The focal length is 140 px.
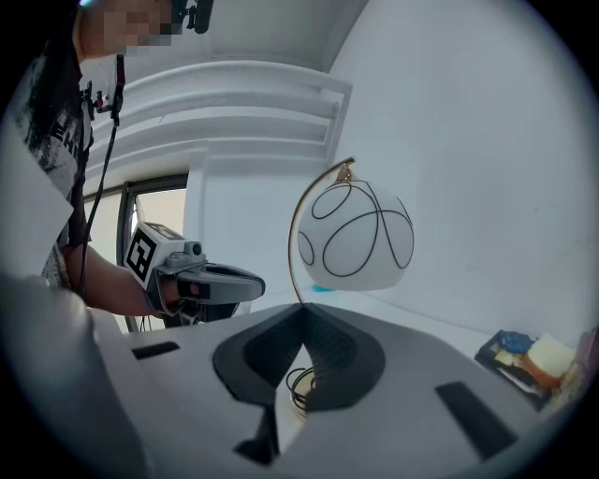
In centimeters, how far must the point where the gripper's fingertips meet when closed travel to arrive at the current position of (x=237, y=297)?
8.7

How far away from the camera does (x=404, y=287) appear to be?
1.582 feet

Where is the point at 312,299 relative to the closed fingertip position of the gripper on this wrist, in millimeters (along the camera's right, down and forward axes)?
(65, 293, 635)

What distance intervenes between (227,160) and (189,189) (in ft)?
1.072

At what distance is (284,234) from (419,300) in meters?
0.805

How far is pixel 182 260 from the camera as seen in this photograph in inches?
5.67

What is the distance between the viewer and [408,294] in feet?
1.519

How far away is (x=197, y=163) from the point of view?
29.92 inches

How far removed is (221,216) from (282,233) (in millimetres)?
411

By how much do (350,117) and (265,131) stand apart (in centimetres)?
64.1

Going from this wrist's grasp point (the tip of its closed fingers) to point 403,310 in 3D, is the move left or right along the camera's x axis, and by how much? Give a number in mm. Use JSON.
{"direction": "right", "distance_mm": 427}

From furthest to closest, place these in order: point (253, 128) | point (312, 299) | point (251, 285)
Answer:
point (253, 128) → point (312, 299) → point (251, 285)

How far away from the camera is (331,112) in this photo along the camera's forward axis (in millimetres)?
808

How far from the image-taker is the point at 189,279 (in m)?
0.131

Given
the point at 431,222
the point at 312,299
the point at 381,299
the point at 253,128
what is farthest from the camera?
the point at 253,128

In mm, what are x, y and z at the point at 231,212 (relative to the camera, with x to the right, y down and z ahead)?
(-451, -159, 848)

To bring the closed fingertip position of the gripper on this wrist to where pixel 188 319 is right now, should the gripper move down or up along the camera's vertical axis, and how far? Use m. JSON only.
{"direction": "down", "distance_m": 0.056}

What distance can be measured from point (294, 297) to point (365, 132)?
0.997 metres

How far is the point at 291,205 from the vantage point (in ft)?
3.161

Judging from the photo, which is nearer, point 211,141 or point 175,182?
point 211,141

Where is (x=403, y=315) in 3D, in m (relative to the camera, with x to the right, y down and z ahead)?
(0.390, 0.299, 0.429)

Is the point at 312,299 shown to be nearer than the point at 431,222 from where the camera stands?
No

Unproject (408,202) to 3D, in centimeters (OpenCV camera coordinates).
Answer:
(40.5, -13.3, 45.3)

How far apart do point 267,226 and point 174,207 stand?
1.054m

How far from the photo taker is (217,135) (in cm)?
81.9

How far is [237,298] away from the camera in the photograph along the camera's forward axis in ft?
0.505

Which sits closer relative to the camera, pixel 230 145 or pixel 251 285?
pixel 251 285
